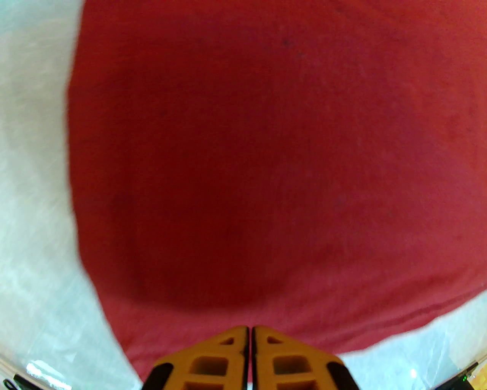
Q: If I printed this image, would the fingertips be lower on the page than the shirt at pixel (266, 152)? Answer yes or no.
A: Yes.
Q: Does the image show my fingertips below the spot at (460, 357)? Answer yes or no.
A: No.
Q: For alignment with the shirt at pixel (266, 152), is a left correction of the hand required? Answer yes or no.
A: No.
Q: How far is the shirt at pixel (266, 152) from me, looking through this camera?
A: 9 centimeters.
